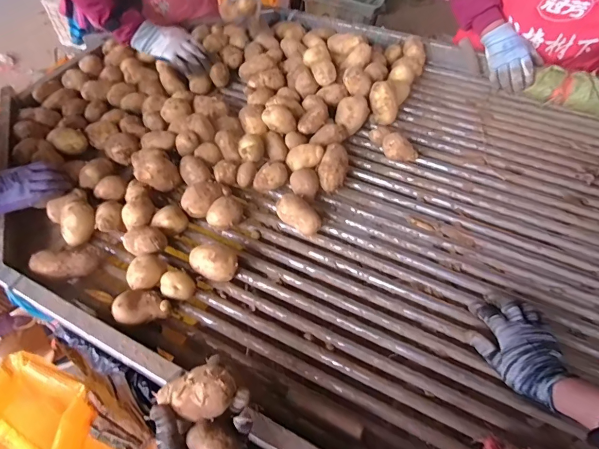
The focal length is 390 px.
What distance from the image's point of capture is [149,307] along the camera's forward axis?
1.884ft

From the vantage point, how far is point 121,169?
0.76 metres

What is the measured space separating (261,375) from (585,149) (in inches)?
30.75

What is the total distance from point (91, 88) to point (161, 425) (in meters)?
0.79

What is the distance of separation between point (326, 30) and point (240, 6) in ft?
0.84

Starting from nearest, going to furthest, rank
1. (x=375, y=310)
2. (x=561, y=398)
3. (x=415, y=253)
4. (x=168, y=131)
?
(x=561, y=398) < (x=375, y=310) < (x=415, y=253) < (x=168, y=131)

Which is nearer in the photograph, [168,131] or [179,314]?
[179,314]

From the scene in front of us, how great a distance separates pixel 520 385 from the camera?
0.53 m

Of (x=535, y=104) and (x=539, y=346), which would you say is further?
(x=535, y=104)

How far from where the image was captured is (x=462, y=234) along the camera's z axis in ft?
2.31

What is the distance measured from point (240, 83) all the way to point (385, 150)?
41.9cm

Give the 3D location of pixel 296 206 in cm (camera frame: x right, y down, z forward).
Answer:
(-0.7, -3.2, 67.7)

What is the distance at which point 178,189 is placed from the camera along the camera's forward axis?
759 mm

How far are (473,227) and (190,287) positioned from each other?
506 mm

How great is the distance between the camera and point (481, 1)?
0.91 meters

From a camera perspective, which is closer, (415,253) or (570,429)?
(570,429)

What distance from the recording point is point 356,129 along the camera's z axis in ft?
2.73

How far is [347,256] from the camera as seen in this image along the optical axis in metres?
0.67

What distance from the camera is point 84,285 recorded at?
644 mm

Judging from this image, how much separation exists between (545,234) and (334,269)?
38.0 centimetres

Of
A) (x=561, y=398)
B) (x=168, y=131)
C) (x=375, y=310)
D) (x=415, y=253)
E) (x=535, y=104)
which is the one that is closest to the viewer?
(x=561, y=398)

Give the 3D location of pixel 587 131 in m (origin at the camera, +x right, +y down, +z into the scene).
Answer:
(0.603, -0.196, 0.839)

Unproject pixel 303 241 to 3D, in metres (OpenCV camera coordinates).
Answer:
(0.006, 0.030, 0.697)
